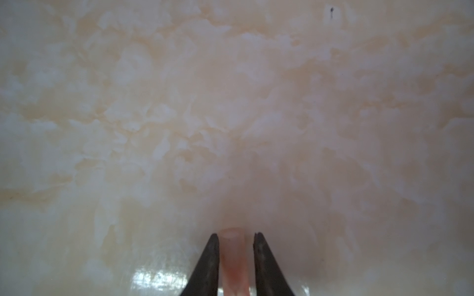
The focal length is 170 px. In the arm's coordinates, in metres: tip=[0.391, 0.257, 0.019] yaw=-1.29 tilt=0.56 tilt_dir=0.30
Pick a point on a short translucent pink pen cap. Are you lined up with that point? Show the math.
Short translucent pink pen cap: at (233, 258)
Where the gripper would land: (233, 237)
Offset right in the image ~ 0.000 m
Offset up in the image ~ -0.011 m
Image right, in the arm's axes = (cos(yaw), sin(yaw)) = (cos(-1.29), sin(-1.29)) = (0.277, -0.961)
Image up, in the arm's axes = (-sin(yaw), cos(yaw)) = (0.961, 0.277)
Move = offset right * image right + offset up * image up = 0.000 * (0.277, -0.961) + (-0.011) * (0.961, 0.277) = (-0.011, -0.003) m
New position = tip + move = (0.391, 0.257) + (-0.011, -0.003) = (0.380, 0.254) m
Length of the move = sqrt((-0.011)**2 + (-0.003)**2) = 0.011 m
Lined up (within 0.02 m)? 0.011 < 0.02, so yes
